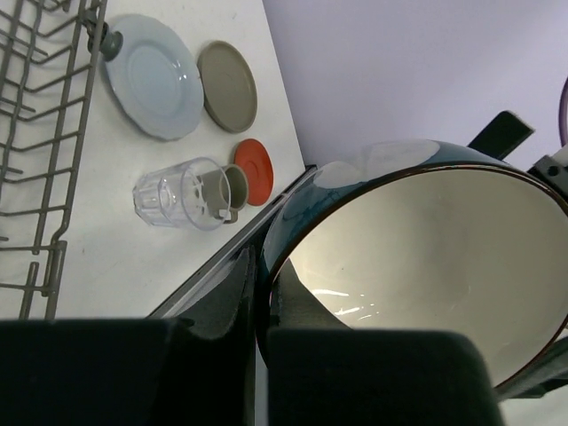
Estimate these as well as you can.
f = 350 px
**Question:** depth of point (392,21)
Give it in inches.
**Answer:** 25.7

**Question:** depth of point (39,206)
Give it in inches.
**Answer:** 12.7

**Question:** depth of point (410,248)
Give it in inches.
**Answer:** 6.2

**Question:** depth of point (368,231)
Give it in inches.
**Answer:** 6.1

**Question:** depth of point (393,109)
Give it in inches.
**Answer:** 28.6

**Question:** depth of point (485,47)
Give it in inches.
**Answer:** 24.1

